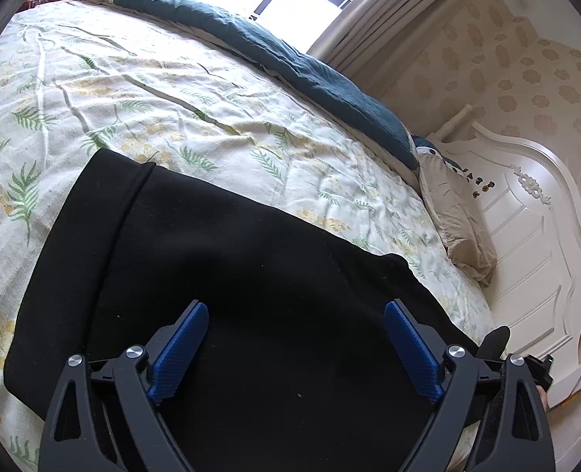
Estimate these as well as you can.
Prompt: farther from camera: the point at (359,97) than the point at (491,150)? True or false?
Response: False

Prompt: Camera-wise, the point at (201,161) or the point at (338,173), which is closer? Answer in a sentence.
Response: The closer one is the point at (201,161).

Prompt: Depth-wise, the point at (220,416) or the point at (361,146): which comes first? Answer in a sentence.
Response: The nearer one is the point at (220,416).

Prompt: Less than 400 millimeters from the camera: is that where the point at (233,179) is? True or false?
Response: True

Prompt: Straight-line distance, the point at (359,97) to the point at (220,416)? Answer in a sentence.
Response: That's roughly 891 millimeters.

